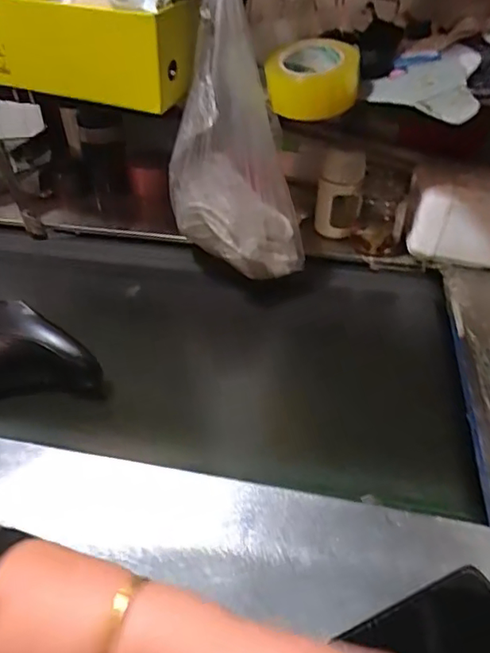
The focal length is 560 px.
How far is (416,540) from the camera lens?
519 millimetres

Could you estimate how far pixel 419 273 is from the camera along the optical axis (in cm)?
92.2

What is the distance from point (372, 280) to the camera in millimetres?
922

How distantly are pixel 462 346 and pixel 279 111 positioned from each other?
0.403m

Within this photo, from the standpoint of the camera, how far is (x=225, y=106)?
74.2cm

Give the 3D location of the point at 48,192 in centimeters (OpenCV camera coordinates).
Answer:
(-38.1, -26.0, 107.0)

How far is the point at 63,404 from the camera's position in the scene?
0.701m

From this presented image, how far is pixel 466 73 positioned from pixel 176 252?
518 millimetres

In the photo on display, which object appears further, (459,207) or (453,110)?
(459,207)

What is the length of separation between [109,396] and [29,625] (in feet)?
1.590

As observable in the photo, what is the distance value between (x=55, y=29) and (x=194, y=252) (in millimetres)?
393

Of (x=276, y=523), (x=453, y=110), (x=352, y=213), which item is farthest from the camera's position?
(x=352, y=213)

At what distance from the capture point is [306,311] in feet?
2.931

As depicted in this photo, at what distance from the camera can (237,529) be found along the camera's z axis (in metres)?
0.535

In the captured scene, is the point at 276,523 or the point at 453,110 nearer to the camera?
the point at 276,523

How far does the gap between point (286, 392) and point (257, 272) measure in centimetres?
18.1

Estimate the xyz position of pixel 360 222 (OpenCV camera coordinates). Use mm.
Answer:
(204, -185, 989)

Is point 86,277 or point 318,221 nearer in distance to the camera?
point 86,277

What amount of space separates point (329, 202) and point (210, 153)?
273mm

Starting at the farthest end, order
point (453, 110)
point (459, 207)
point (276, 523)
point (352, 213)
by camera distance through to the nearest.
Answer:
1. point (352, 213)
2. point (459, 207)
3. point (453, 110)
4. point (276, 523)

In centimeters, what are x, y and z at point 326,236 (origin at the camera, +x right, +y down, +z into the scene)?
(14.7, -16.3, 101.2)

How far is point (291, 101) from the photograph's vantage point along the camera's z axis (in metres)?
0.737

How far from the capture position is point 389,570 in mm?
505
